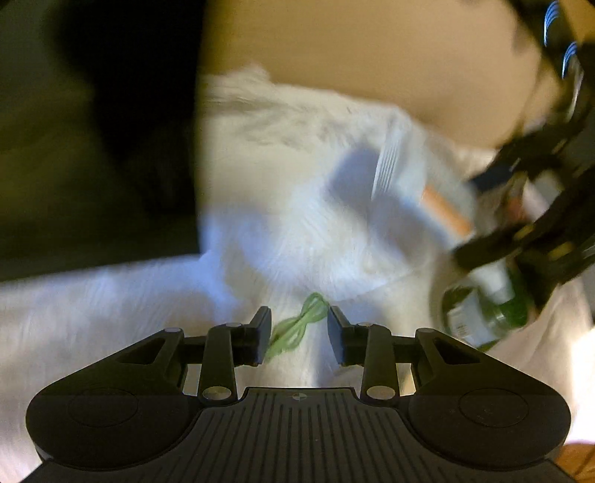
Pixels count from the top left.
Query: What's the distance from my viewpoint to pixel x=402, y=223 in centimeters?
Result: 27.4cm.
Query: What's the distance from my viewpoint to pixel x=434, y=39 in centimeters?
Result: 19.2cm.
Query: What's the distance from my viewpoint to pixel x=180, y=414 in centimeters?
Result: 4.8cm.
Query: What's the distance from my viewpoint to pixel x=218, y=266 in centimeters?
Result: 17.2cm.
